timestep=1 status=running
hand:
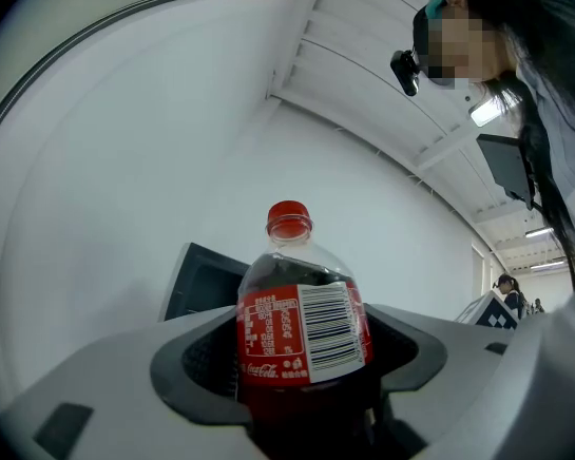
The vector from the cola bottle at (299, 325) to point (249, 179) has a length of 1.2 meters.
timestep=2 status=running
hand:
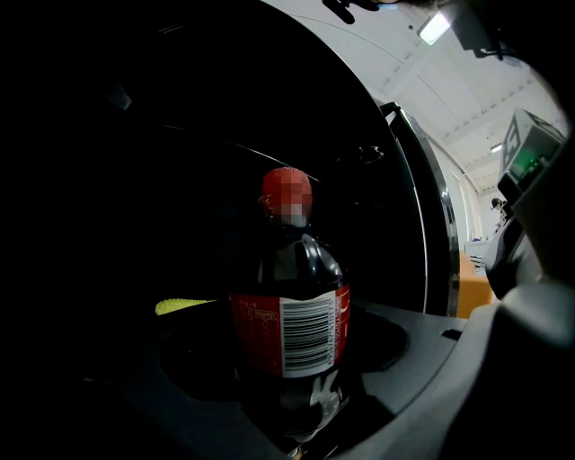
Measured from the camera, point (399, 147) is 0.2 meters away.
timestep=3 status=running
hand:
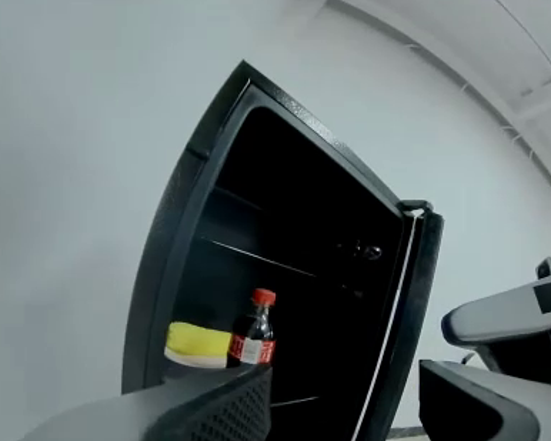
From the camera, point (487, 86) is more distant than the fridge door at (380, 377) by 0.8 meters.
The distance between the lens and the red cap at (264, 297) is 0.3 meters.
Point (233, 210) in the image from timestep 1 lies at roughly 1.1 meters from the camera.
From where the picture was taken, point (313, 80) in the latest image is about 1.1 meters away.
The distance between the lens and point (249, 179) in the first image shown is 1.2 meters.
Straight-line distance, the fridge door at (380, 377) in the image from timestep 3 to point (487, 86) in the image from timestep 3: 2.3 meters.
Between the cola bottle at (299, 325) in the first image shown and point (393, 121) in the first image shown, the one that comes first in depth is the cola bottle at (299, 325) in the first image shown.
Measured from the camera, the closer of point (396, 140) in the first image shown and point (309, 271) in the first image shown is point (309, 271) in the first image shown.
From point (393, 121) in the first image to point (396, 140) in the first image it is 0.3 meters.
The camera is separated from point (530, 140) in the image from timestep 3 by 1.1 meters.
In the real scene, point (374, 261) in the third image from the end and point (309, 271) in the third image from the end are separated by 1.5 meters, point to point.
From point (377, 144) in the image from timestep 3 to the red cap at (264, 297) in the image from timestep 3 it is 1.1 meters.
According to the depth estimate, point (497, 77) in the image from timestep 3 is 1.1 meters from the camera.
